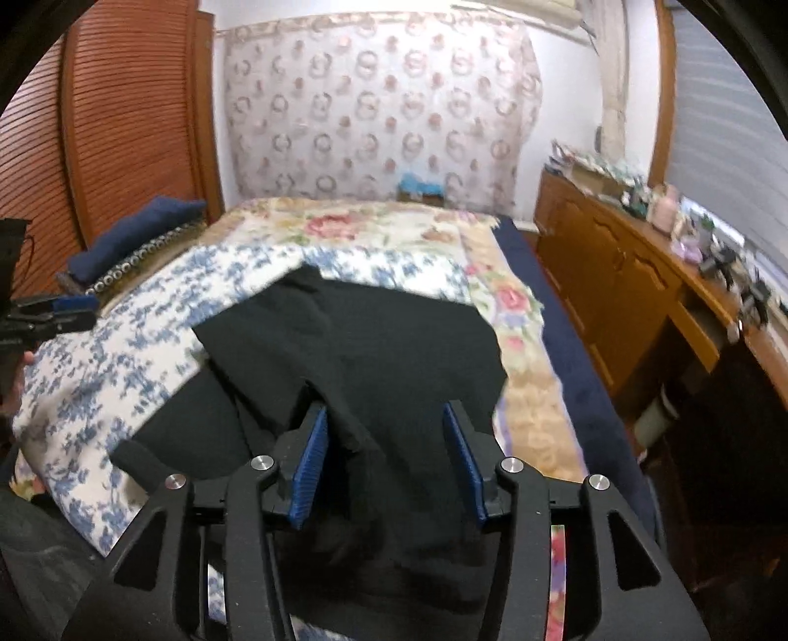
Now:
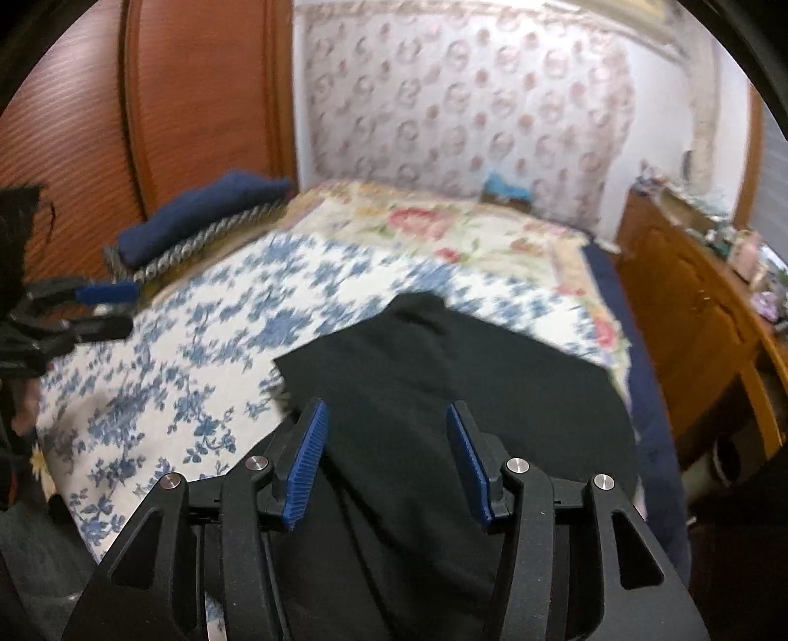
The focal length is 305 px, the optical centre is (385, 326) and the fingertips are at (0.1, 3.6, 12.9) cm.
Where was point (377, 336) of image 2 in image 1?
[268, 301]
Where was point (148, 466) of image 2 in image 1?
[106, 426]
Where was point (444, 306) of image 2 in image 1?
[320, 274]
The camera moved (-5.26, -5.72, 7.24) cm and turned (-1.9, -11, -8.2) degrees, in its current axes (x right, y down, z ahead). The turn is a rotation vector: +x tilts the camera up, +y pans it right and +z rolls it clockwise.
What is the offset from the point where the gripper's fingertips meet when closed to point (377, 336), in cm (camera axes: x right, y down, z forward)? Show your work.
In image 1: (268, 301)
Lens distortion: small
With the camera's turn undone = (268, 301) rotated by (1.9, 11, 8.2) degrees = (336, 281)
Disparity in y = 281 - 336 = -55 px
Pixels from centre = 281 - 326 = -45 px
Depth = (focal length * move down - pixels from centre * move ahead) / disparity = (305 * (-5.72) - (-45) * 7.24) / (-55) = (-1744.6 - (-325.8)) / (-55) = -1418.8 / (-55) = 25.8 cm
Right of the camera = (x - centre x) * depth / focal length = (377 - 385) * 25.8 / 305 = -0.7 cm
Down from the camera = (y - centre y) * depth / focal length = (336 - 326) * 25.8 / 305 = 0.8 cm
From the fingertips = (right, down, depth) - fingertips = (-0.7, 0.8, 25.8) - (0.1, 3.6, 12.9) = (-0.8, -2.8, 12.9) cm
Would closing now pinch that exact spot? no
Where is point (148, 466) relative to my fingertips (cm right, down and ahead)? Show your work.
In image 1: (106, 426)
Lens distortion: too large to triangulate
Depth ≈ 16.4 cm
Right of the camera ≈ -18.4 cm
Down from the camera ≈ 10.8 cm
From the fingertips = (right, down, depth) - fingertips = (-18.4, 10.8, 16.4) - (0.1, 3.6, 12.9) = (-18.5, 7.2, 3.5) cm
Would closing now pinch that exact spot? no
